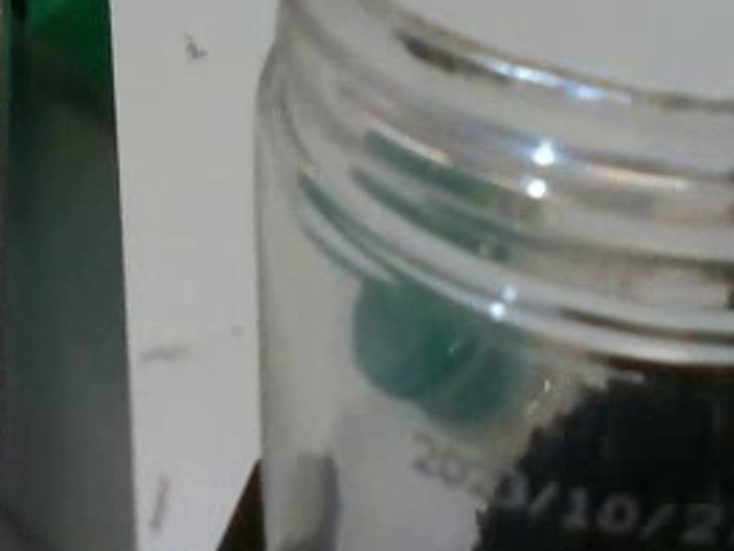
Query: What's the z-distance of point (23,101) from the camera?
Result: 36.8 inches or so.
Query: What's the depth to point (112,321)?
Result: Looks like 36.4 inches.
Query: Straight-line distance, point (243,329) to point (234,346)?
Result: 0.2 inches or so.
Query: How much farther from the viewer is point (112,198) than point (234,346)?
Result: Point (112,198) is farther by 18.3 inches.
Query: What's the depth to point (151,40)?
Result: That's 24.5 inches.
